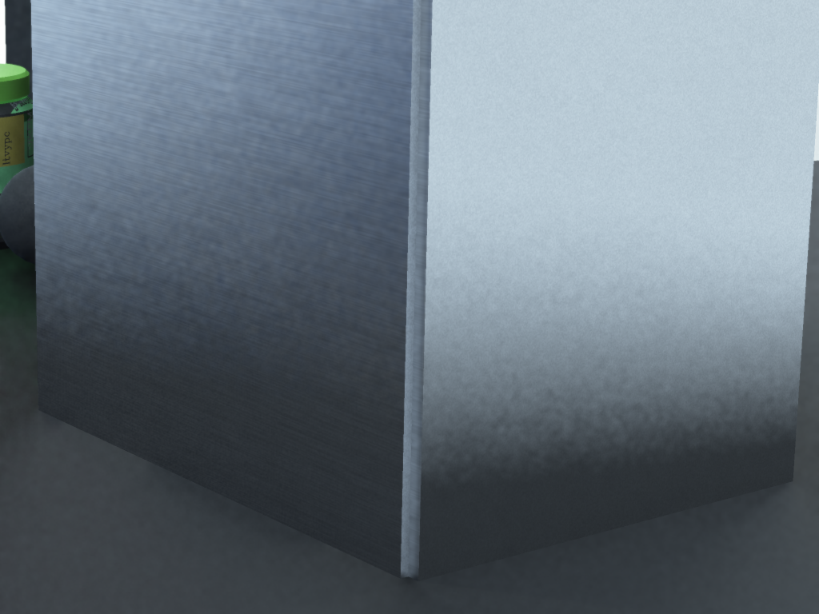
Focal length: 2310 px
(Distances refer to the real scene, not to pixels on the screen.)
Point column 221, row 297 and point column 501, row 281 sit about 12.6 cm from each other.
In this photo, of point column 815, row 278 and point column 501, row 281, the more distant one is point column 815, row 278.
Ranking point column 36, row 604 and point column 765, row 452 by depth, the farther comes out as point column 765, row 452.
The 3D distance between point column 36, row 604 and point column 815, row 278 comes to 62.3 cm.
